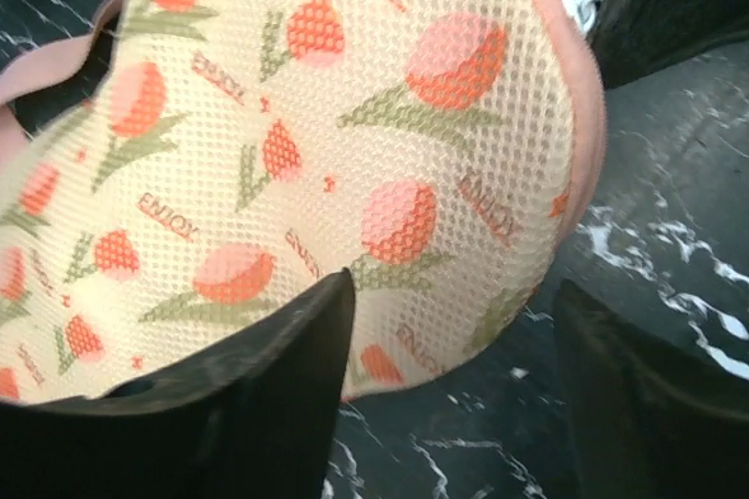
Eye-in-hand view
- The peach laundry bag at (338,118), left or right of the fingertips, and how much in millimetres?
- 31 millimeters left.
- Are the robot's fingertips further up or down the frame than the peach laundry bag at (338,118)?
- Down.
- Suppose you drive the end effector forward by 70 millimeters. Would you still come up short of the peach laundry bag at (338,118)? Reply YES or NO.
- NO.
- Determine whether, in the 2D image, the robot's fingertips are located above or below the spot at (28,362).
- Above.
